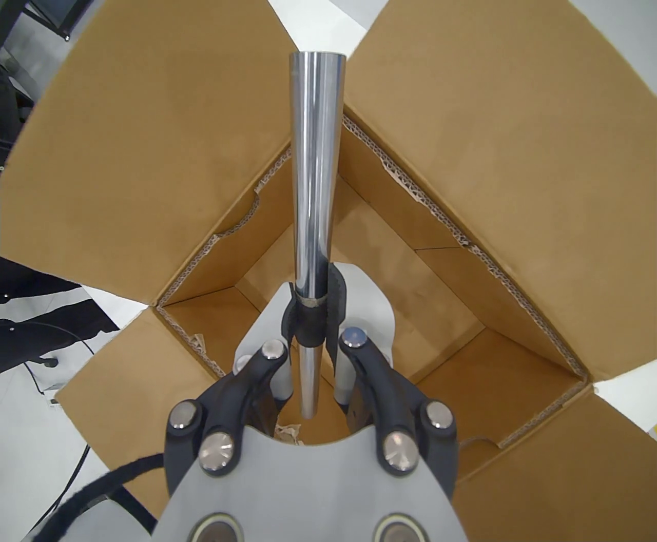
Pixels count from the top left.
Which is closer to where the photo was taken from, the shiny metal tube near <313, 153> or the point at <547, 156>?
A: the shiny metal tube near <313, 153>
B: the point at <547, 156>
A
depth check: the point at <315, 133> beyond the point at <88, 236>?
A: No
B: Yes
A
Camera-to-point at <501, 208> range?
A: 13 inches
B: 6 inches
B
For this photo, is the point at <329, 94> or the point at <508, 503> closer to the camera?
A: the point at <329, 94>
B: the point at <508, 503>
A
